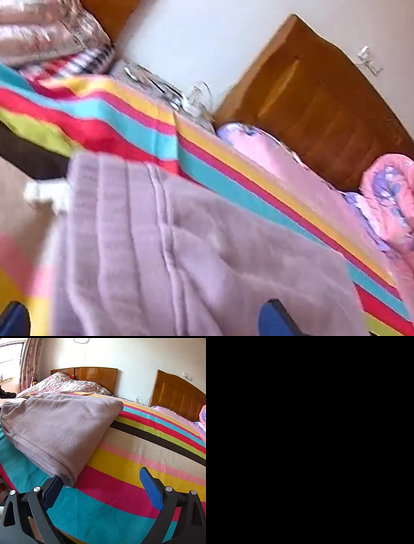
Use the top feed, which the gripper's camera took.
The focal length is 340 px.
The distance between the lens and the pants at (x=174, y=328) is 0.134 m.
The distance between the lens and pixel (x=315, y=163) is 1.781 m.
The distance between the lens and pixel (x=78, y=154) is 0.202 m.
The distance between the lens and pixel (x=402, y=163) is 1.676 m.
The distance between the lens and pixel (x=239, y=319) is 0.166 m.
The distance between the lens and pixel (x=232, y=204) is 0.261 m.
